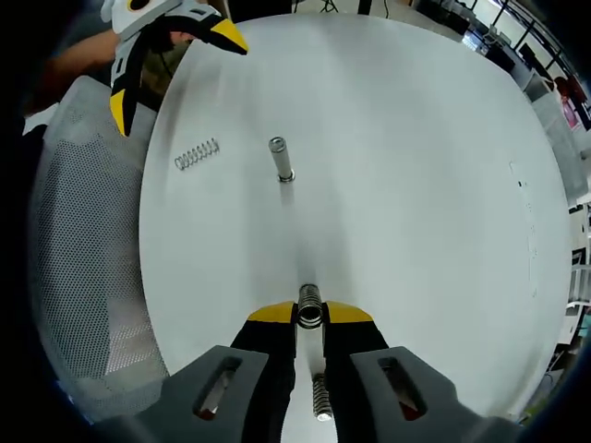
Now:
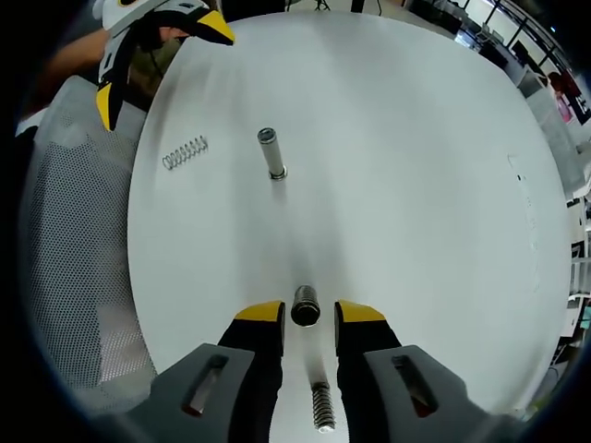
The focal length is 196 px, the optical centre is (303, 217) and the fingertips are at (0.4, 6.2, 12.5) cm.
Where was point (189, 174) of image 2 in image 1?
[201, 175]
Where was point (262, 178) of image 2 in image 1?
[271, 181]
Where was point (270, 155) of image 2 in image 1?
[279, 161]
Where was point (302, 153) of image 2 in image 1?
[309, 157]
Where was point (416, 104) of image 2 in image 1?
[420, 109]
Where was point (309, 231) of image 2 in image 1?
[316, 232]
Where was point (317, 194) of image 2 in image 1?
[323, 197]
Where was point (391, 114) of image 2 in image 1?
[395, 119]
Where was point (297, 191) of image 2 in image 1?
[305, 193]
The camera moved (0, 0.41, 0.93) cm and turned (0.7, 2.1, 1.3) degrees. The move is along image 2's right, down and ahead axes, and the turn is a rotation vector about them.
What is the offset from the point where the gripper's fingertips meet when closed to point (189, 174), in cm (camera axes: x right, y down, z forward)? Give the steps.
Match in image 1: (201, 175)
Lens distortion: too large to triangulate
Depth ≈ 17.1 cm
Right of the camera ≈ -11.5 cm
Down from the camera ≈ -4.4 cm
Offset = (right, down, depth) − fingertips = (-11.5, -4.4, 17.1) − (0.4, 6.2, 12.5) = (-11.9, -10.6, 4.6) cm
Between the fingers? no
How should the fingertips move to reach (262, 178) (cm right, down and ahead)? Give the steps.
Match in image 1: (271, 181)
Lens distortion: small
Corrected for the turn = (271, 181) rotated by (-0.7, -2.1, -1.3) degrees = (263, 184)
Disparity in y = 184 − 178 = 6 px, too small to triangulate
Depth ≈ 16.9 cm
Right of the camera ≈ -3.6 cm
Down from the camera ≈ -3.5 cm
Offset = (right, down, depth) − fingertips = (-3.6, -3.5, 16.9) − (0.4, 6.2, 12.5) = (-4.0, -9.7, 4.4) cm
Between the fingers? no
